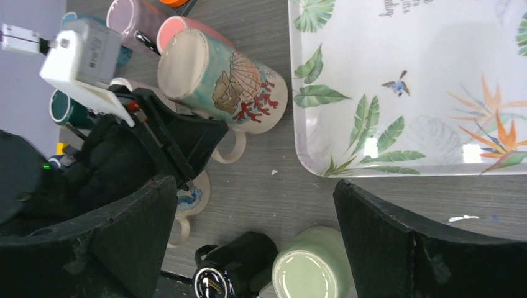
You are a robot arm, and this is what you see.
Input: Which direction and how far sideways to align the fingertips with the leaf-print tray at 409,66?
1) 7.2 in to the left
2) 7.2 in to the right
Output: 2
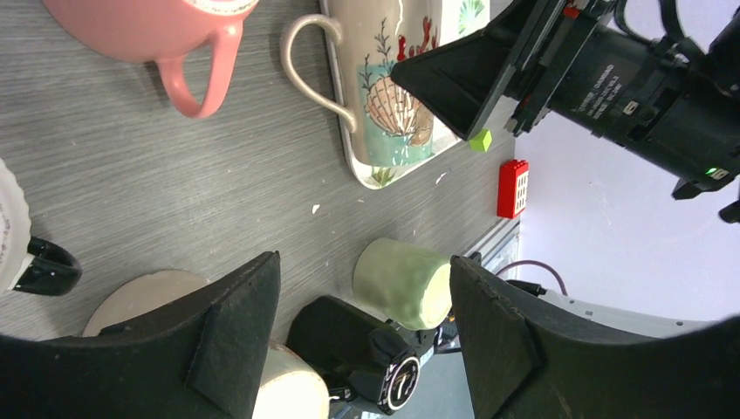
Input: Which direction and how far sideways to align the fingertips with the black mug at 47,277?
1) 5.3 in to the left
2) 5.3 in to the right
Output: 1
